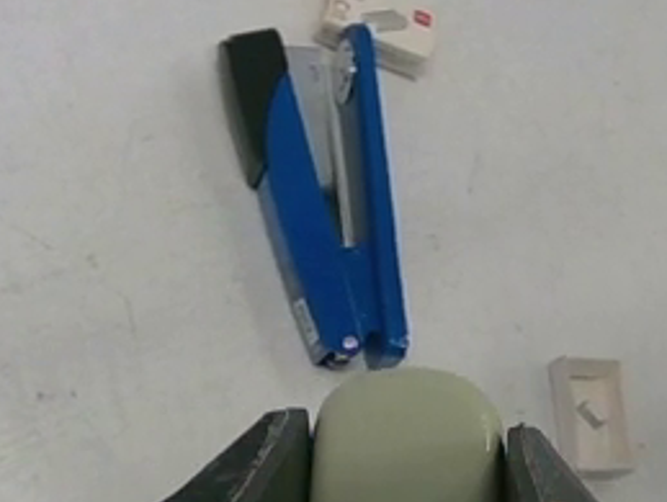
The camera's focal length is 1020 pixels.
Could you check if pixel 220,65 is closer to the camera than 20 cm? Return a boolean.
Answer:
false
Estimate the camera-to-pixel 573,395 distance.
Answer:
44.8 cm
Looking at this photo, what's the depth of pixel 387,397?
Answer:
14.3 cm
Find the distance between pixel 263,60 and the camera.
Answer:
43.0 cm
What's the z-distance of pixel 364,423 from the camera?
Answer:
14.1 cm
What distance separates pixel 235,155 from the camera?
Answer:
44.0 cm
